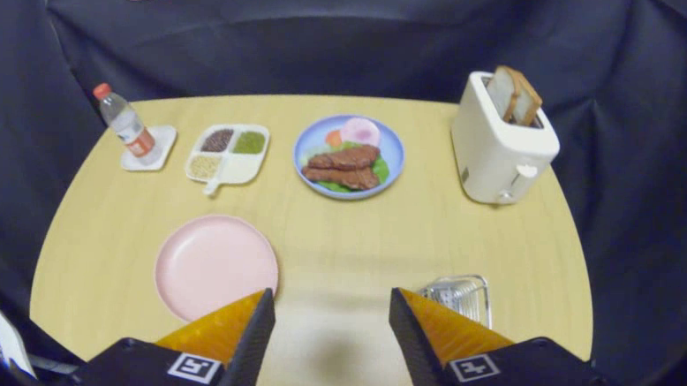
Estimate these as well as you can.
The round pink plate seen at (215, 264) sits 40.1 cm from the camera.
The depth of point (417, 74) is 68.3 cm.
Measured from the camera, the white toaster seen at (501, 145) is 35.3 cm away.
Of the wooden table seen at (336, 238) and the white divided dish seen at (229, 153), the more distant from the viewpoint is the white divided dish.
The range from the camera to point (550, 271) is 38.0 cm.
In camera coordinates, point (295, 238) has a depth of 43.8 cm.
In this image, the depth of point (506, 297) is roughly 36.5 cm.
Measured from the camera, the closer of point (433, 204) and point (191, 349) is point (191, 349).
